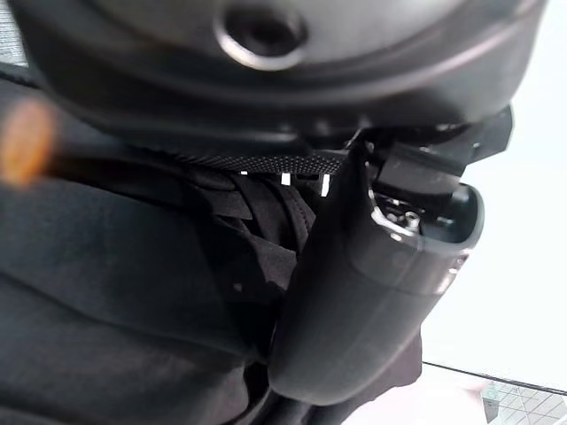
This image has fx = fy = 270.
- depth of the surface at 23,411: 6 cm
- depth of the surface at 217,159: 9 cm
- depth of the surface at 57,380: 7 cm
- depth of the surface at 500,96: 5 cm
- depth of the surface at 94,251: 8 cm
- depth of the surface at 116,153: 8 cm
